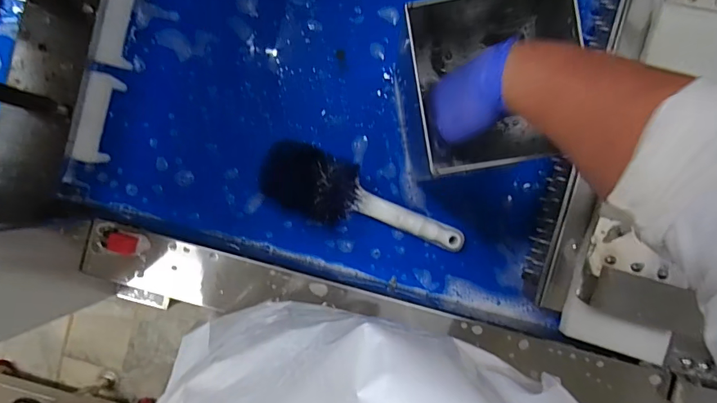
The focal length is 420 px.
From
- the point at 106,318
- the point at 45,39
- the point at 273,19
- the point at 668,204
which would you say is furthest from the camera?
the point at 106,318

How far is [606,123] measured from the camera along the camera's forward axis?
0.874 feet

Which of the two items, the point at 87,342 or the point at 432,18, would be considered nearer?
the point at 432,18

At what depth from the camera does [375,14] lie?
1.752 ft

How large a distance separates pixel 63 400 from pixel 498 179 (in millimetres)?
1316

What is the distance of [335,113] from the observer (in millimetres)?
543

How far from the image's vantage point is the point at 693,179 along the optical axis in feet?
0.765

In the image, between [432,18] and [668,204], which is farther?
[432,18]

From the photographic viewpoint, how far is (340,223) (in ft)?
1.785

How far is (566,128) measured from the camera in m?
0.292

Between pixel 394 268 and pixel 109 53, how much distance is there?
407 mm

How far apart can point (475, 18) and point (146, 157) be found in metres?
0.436

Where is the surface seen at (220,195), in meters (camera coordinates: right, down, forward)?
(-0.180, -0.008, 0.551)

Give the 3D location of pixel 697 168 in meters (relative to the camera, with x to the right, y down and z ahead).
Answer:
(0.185, -0.018, 0.231)

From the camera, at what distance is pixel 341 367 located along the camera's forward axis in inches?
9.39

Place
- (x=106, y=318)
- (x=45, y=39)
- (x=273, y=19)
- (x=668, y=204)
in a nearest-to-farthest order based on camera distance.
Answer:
1. (x=668, y=204)
2. (x=45, y=39)
3. (x=273, y=19)
4. (x=106, y=318)

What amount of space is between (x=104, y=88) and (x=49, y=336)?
1325 millimetres

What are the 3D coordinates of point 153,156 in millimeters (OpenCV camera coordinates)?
(-267, -59, 553)

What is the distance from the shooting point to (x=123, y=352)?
4.492 feet

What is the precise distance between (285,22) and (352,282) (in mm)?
346

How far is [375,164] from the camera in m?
0.540

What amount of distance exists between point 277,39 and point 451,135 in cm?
30.6

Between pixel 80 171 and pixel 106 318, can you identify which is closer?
pixel 80 171
